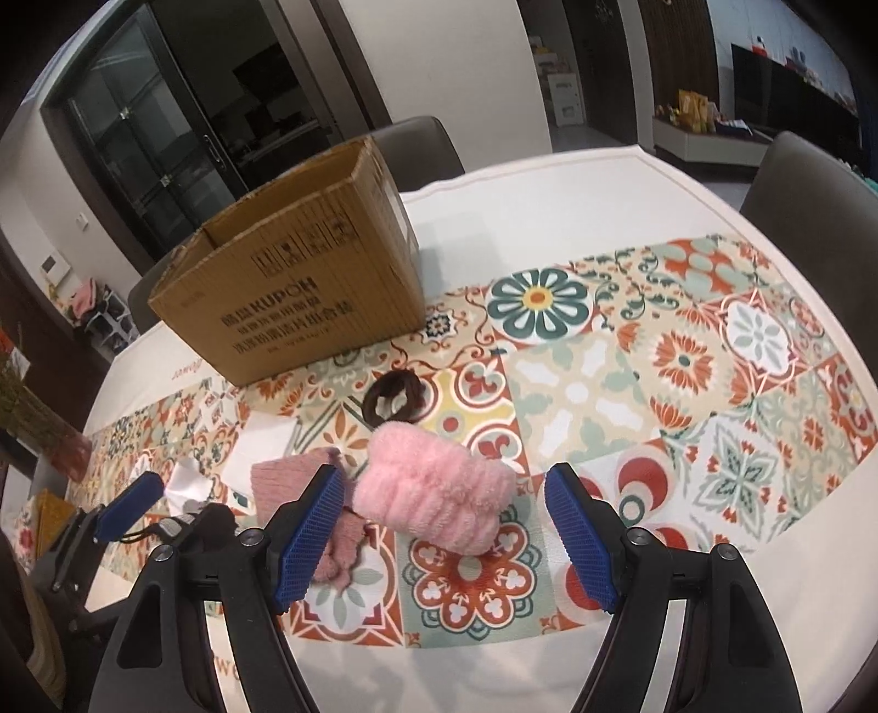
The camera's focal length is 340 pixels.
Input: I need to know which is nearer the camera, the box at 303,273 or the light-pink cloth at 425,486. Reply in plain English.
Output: Weighing the box at 303,273 against the light-pink cloth at 425,486 for camera distance, the nearer is the light-pink cloth.
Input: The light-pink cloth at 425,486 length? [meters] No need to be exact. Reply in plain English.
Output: The length of the light-pink cloth at 425,486 is about 0.07 meters.
